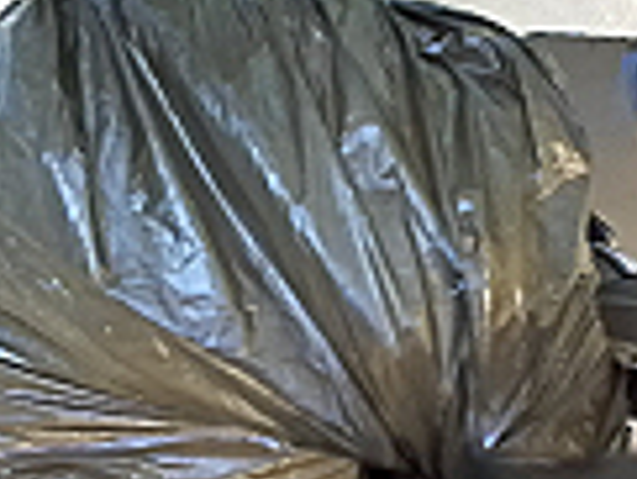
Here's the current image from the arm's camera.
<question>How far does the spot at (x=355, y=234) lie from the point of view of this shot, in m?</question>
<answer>0.135</answer>
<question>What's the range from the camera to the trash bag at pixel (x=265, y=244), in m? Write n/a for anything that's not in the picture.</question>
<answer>0.139</answer>
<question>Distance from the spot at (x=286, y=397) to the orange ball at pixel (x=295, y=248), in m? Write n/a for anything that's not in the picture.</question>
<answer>n/a</answer>
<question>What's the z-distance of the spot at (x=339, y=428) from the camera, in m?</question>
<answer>0.131</answer>
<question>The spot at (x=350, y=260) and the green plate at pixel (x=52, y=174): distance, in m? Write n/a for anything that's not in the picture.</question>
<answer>n/a</answer>
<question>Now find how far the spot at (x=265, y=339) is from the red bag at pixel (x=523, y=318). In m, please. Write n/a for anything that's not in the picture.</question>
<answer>n/a</answer>
